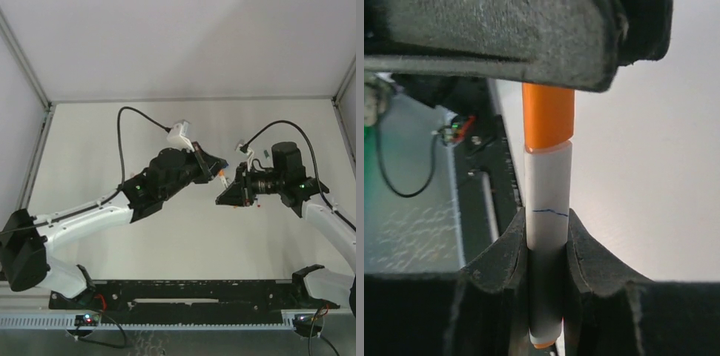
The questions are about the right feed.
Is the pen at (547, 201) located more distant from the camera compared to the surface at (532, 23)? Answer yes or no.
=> Yes.
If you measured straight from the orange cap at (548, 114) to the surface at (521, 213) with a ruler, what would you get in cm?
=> 5.4 cm.
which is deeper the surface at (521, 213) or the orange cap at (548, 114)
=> The surface at (521, 213).
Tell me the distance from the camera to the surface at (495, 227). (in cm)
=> 44.9 cm.
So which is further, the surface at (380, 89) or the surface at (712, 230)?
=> The surface at (380, 89).
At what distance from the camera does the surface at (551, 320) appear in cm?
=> 10.6 cm.
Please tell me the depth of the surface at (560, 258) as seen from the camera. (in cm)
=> 10.3 cm.
